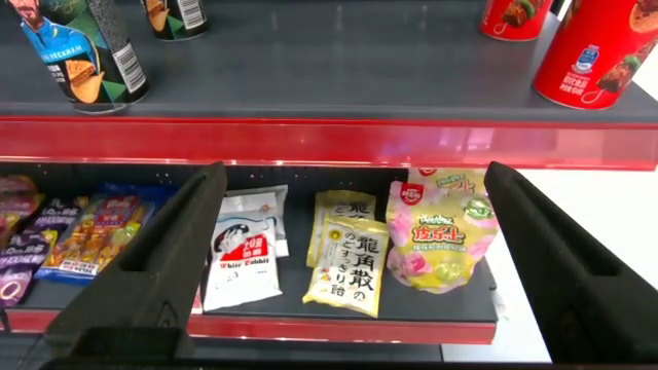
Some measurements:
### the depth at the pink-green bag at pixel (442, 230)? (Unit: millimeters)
About 573 millimeters

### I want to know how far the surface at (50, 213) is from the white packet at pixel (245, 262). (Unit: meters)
About 0.467 meters

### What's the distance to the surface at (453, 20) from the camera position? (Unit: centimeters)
About 44.4 centimeters

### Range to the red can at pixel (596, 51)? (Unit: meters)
About 0.260 meters

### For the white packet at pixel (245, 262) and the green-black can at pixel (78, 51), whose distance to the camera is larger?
The white packet

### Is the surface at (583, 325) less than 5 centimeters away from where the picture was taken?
No

